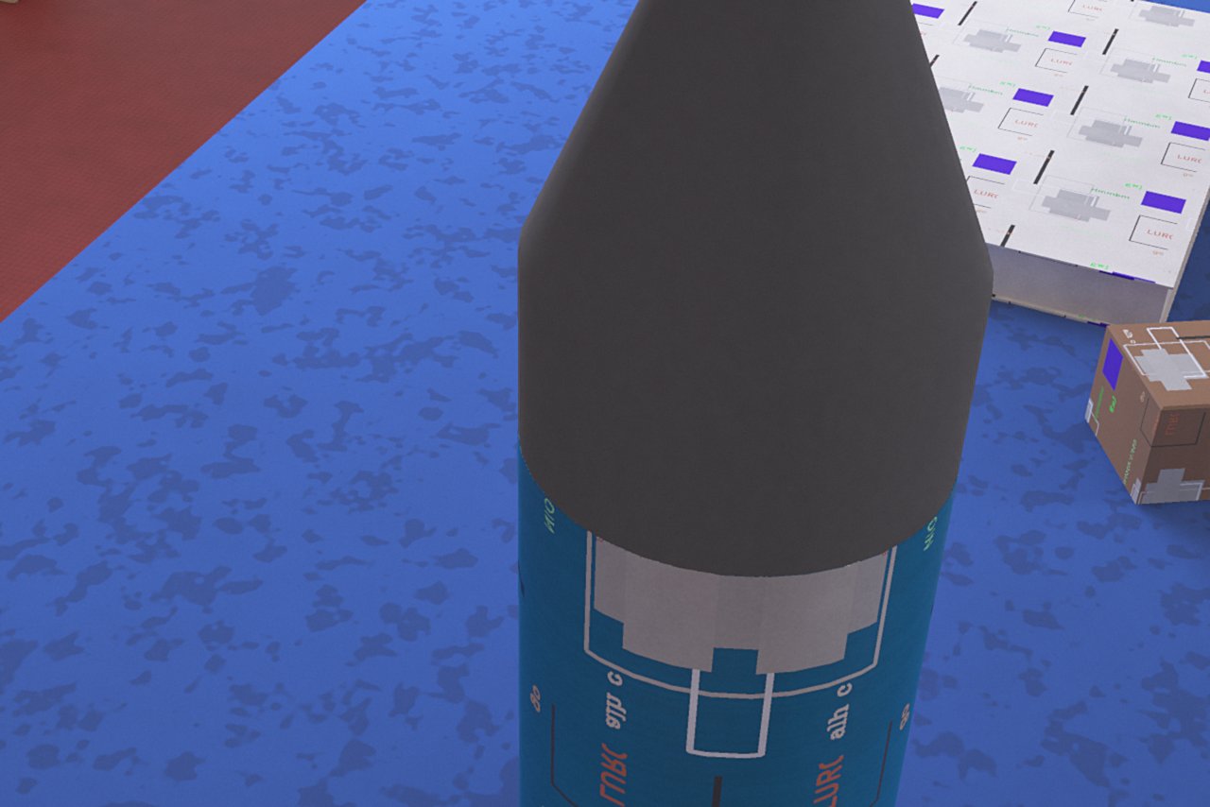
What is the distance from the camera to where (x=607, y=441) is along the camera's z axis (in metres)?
0.261

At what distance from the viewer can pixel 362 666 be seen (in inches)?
18.00

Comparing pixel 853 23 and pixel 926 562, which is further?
pixel 926 562

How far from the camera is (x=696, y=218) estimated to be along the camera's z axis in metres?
0.242

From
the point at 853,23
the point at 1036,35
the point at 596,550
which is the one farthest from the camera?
the point at 1036,35

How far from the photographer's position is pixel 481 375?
566 millimetres

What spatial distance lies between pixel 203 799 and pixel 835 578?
212mm

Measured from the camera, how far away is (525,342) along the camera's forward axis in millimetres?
274

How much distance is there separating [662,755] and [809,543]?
5.3cm

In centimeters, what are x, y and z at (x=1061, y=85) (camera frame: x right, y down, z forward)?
(18.7, -13.0, 70.3)

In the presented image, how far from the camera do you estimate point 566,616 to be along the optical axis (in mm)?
290

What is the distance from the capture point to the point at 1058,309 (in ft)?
1.984

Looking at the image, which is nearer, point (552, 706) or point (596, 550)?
point (596, 550)

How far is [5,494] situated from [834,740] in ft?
1.009

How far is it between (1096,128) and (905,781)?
1.106ft

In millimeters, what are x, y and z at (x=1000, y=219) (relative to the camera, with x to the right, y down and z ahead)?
(141, -66, 613)

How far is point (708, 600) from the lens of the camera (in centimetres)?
27.0

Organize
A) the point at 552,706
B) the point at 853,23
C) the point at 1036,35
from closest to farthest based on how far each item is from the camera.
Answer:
the point at 853,23, the point at 552,706, the point at 1036,35

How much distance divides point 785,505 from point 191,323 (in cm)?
37.0

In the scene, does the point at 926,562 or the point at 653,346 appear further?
the point at 926,562

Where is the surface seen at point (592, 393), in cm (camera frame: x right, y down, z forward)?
(-0.2, -0.1, 25.8)

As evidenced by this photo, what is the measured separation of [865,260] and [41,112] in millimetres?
2013

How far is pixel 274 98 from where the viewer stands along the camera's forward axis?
0.722 metres
